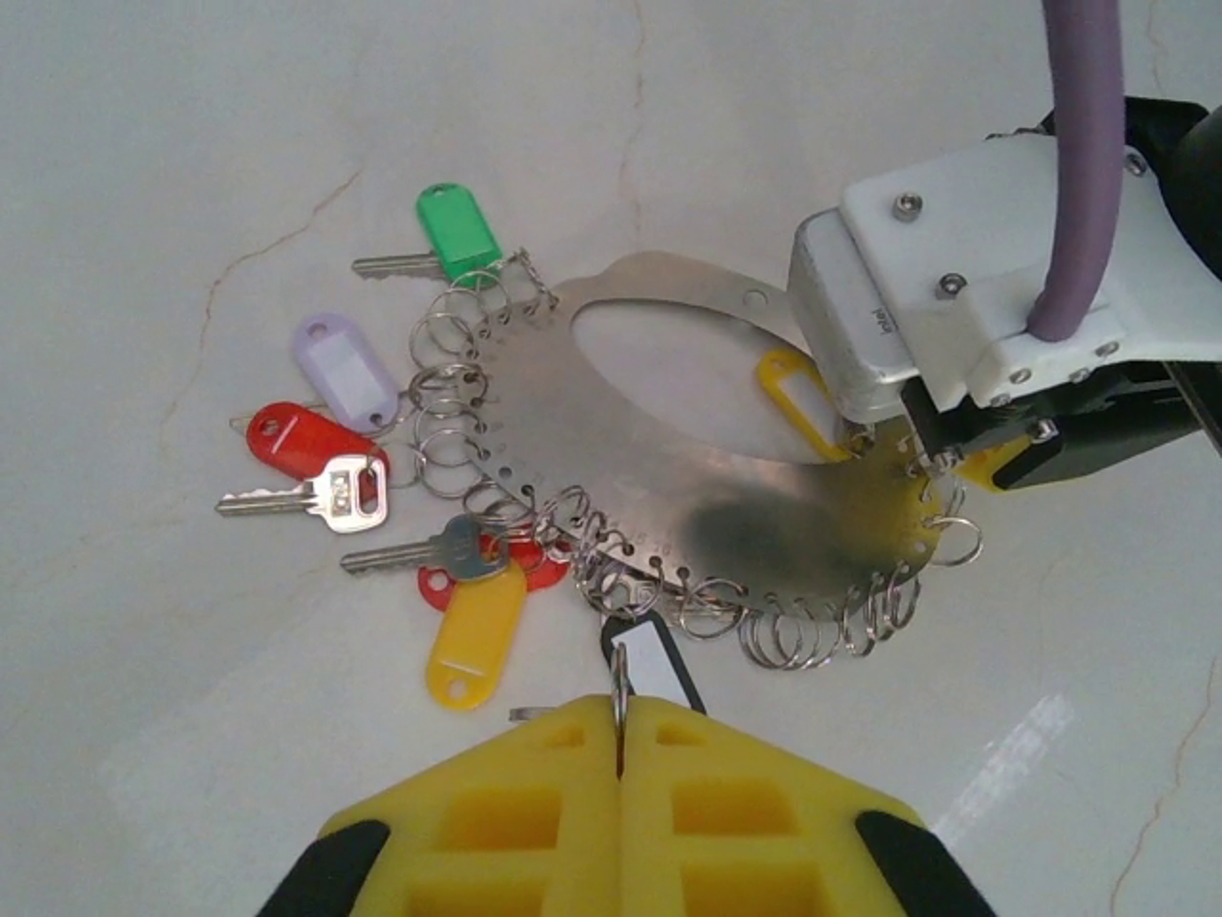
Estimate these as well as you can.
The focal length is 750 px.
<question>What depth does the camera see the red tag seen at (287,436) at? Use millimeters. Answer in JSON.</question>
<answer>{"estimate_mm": 242}</answer>
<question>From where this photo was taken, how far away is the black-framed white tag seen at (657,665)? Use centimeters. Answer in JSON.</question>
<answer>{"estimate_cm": 23.7}</answer>
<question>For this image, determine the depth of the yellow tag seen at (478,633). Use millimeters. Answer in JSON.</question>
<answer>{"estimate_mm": 228}</answer>
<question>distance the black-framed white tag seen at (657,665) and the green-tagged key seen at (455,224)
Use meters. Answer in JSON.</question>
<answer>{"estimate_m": 0.173}</answer>
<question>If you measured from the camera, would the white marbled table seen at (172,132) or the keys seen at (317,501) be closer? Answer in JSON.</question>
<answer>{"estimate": "keys"}</answer>
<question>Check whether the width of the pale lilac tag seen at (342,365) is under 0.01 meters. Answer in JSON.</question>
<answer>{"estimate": false}</answer>
